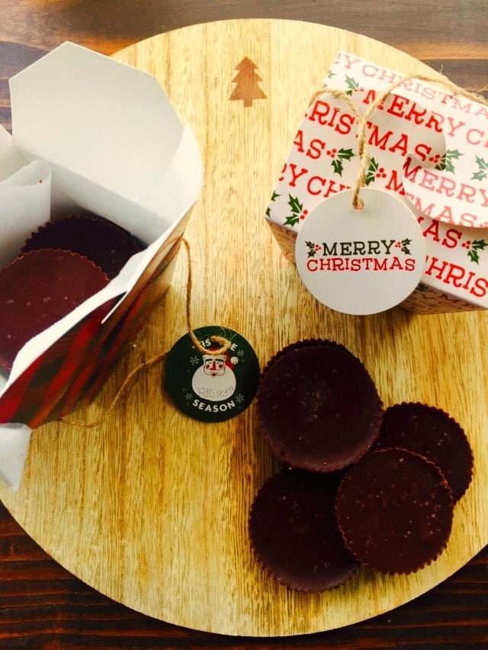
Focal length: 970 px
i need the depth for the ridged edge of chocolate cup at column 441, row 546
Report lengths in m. 0.467 m
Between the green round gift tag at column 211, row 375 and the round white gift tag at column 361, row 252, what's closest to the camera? The round white gift tag
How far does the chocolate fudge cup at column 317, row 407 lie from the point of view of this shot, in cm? 47.4 cm
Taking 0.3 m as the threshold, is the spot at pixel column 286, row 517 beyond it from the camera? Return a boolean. True
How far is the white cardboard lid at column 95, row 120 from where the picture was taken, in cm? 43.3 cm
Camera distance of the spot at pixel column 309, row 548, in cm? 47.6 cm
